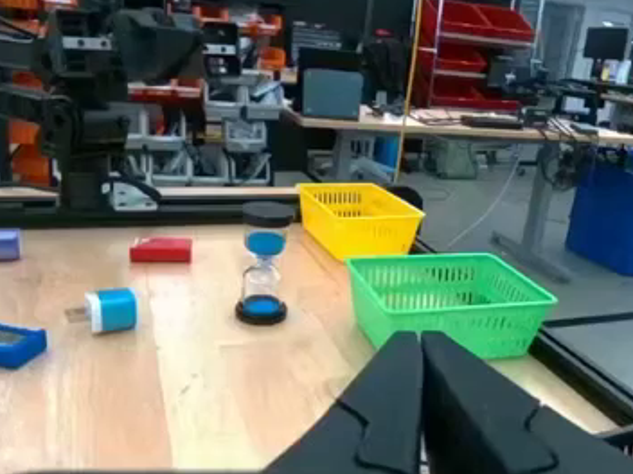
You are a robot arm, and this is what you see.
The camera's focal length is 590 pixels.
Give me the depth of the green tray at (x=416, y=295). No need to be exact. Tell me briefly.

Maybe 54cm.

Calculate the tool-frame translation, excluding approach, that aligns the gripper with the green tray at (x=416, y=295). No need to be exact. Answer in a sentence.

To line the gripper up with the green tray at (x=416, y=295) in its own frame, it should move 4cm right and 17cm down.

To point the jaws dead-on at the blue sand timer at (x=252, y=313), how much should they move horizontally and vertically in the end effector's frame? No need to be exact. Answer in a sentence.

It's 10cm left and 17cm down in the gripper's frame.

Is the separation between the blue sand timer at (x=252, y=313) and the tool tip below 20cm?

no

